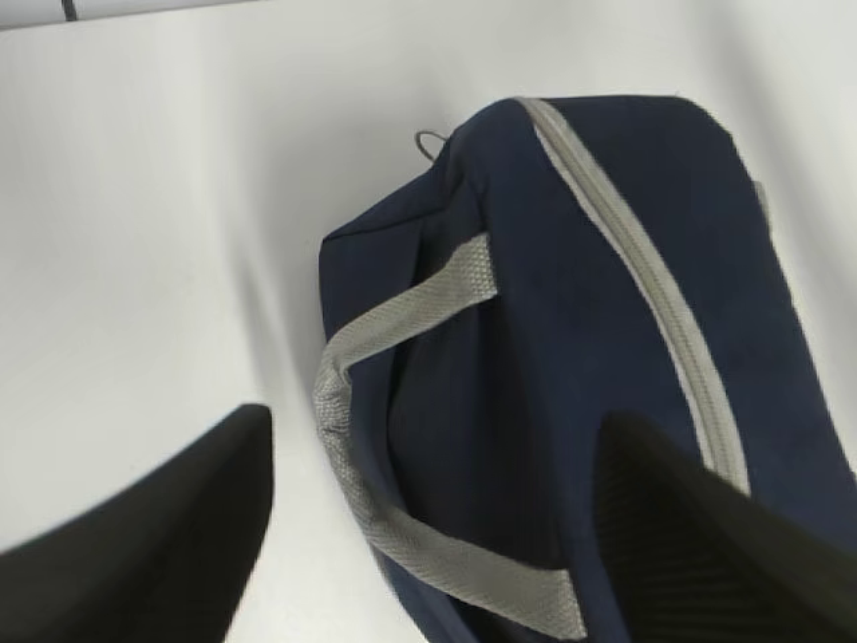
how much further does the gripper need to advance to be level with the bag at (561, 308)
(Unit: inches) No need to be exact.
4 in
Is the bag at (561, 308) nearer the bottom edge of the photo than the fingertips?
no
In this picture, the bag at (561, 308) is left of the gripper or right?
right
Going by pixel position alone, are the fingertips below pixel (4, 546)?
no
